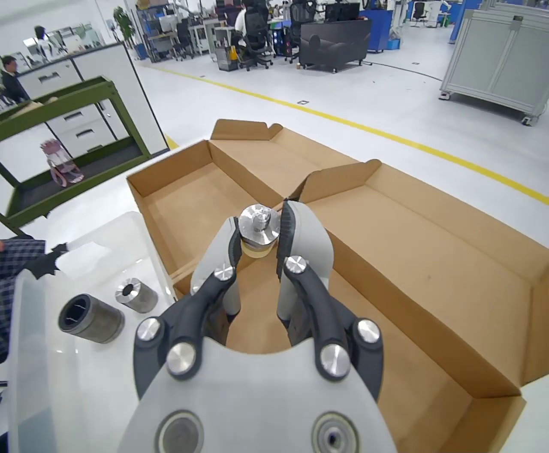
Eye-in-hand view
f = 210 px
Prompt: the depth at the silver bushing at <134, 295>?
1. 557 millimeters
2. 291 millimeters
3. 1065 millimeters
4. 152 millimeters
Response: 2. 291 millimeters

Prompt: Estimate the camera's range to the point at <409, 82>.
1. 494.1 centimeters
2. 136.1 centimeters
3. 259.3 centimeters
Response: 3. 259.3 centimeters

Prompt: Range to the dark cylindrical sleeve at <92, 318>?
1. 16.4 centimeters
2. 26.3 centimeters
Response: 2. 26.3 centimeters

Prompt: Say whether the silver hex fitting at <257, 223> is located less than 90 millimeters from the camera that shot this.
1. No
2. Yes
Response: 1. No

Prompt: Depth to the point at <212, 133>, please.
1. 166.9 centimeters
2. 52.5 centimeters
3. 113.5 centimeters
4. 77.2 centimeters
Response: 2. 52.5 centimeters

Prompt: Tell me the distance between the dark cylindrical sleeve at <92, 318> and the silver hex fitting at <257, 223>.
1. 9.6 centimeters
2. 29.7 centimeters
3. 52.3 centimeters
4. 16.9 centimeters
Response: 2. 29.7 centimeters

